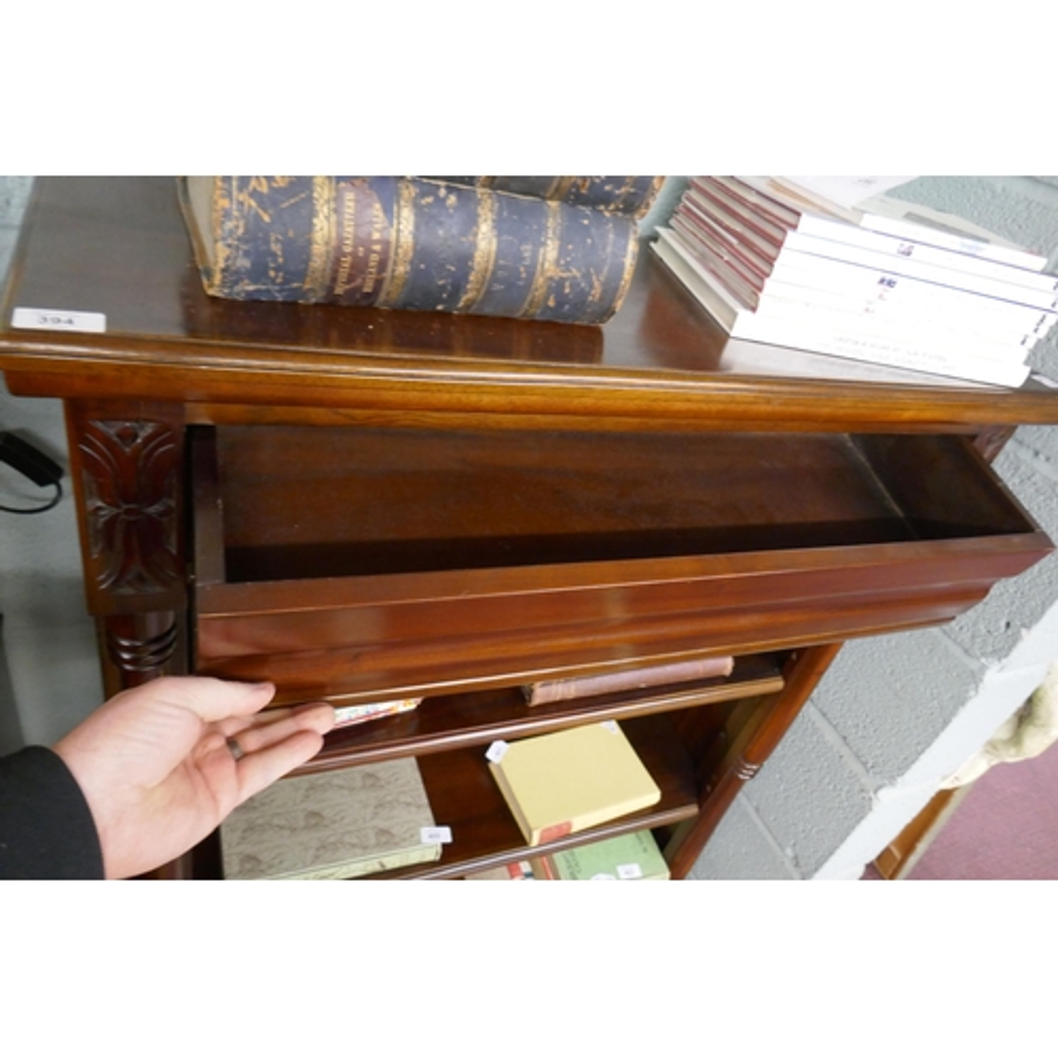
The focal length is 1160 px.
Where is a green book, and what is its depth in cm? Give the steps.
Pixel: (612, 860)
Edges: (551, 864), (663, 858)
Span in the image = √((663 - 551)² + (864 - 858)²) = 112 px
True span ≈ 12.0 cm
Depth = focal length · true span / span in the image = 1160 · 12.0 / 112 = 124.3 cm
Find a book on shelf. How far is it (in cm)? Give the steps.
Pixel: (407, 244)
Edges: (187, 223), (631, 265)
Span in the image = √((631 - 187)² + (265 - 223)²) = 446 px
True span ≈ 26.6 cm
Depth = focal length · true span / span in the image = 1160 · 26.6 / 446 = 69.2 cm
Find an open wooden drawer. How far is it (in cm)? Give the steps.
Pixel: (572, 553)
Edges: (197, 566), (1042, 534)
Span in the image = √((1042 - 197)² + (566 - 534)²) = 846 px
True span ≈ 58.2 cm
Depth = focal length · true span / span in the image = 1160 · 58.2 / 846 = 79.8 cm
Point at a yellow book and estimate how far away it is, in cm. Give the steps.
Pixel: (572, 779)
Edges: (498, 783), (648, 775)
Span in the image = √((648 - 498)² + (783 - 775)²) = 150 px
True span ≈ 14.3 cm
Depth = focal length · true span / span in the image = 1160 · 14.3 / 150 = 110.6 cm
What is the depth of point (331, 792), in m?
1.061
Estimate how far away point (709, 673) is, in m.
0.975
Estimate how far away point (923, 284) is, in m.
0.822
